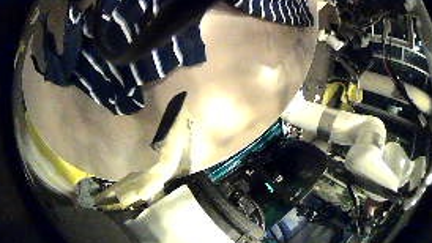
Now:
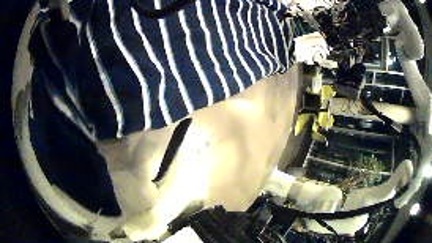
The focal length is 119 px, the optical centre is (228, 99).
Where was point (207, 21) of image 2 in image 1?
out of view
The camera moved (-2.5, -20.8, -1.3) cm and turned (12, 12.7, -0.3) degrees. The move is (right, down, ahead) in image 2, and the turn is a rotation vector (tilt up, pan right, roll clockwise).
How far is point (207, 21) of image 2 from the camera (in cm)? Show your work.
Match in image 1: out of view, so can't triangulate
Estimated depth ≈ 14.8 cm
